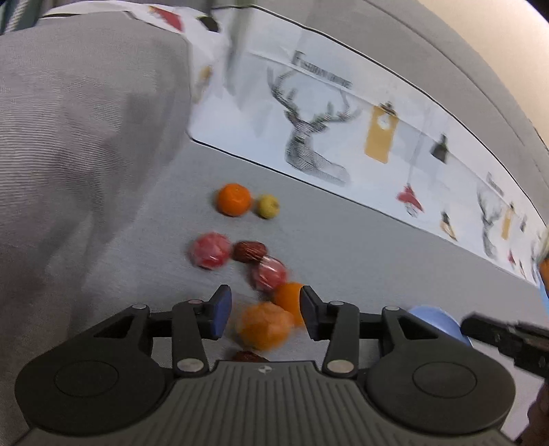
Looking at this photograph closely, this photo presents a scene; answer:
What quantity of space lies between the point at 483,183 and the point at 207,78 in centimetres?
72.9

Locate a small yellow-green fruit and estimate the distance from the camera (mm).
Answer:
(268,206), 284 mm

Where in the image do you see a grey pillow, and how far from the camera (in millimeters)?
(86,137), 109 millimeters

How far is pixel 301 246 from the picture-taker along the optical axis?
0.289 meters

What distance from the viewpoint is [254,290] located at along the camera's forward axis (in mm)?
229

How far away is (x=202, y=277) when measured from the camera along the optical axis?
0.216m

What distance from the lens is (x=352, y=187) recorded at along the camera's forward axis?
0.425 metres

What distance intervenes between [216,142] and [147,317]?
0.313 metres

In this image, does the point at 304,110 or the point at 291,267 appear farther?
the point at 304,110

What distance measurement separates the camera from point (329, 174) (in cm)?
42.1

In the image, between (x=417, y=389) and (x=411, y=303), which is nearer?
(x=417, y=389)

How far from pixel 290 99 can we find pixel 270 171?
16.9 cm

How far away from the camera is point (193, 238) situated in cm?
23.9

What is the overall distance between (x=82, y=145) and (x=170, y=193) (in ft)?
0.515

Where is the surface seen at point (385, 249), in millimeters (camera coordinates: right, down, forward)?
(175, 29, 349)

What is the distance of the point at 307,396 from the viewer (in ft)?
0.163

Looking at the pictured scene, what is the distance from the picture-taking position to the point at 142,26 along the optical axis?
0.545 ft

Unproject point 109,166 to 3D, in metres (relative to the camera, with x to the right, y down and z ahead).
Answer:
(-0.107, -0.043, 0.146)

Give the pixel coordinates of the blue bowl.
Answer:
(436,321)

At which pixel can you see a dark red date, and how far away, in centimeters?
(249,251), 23.6 centimeters

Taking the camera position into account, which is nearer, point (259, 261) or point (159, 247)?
point (159, 247)
